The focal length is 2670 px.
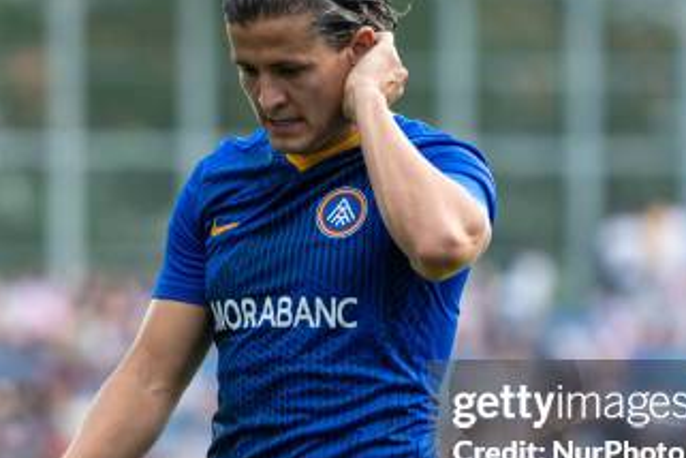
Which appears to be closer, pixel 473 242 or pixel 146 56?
pixel 473 242

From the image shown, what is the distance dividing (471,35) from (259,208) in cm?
2532

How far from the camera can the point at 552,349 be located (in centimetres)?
2779

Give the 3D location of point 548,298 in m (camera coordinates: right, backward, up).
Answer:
(2.23, -29.02, -0.76)

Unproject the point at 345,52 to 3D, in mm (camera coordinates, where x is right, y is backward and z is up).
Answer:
(4, -4831, 319)

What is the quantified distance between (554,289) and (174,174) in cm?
439

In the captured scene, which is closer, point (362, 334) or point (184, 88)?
point (362, 334)

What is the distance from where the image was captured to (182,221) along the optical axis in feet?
16.8

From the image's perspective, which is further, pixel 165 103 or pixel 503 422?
pixel 165 103

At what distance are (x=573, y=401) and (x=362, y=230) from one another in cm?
67

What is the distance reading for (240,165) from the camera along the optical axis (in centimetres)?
506

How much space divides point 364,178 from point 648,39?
2635 centimetres

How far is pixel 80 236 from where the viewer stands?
29.1 m

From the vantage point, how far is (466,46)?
3019 cm

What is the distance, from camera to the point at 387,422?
487 cm

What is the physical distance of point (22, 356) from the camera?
26631 millimetres

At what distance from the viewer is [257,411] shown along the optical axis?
491cm

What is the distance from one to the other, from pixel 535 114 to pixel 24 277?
245 inches

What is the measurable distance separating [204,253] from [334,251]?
1.17ft

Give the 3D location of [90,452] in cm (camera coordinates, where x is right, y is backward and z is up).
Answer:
(-49, -513, -43)

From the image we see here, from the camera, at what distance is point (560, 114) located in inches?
1204
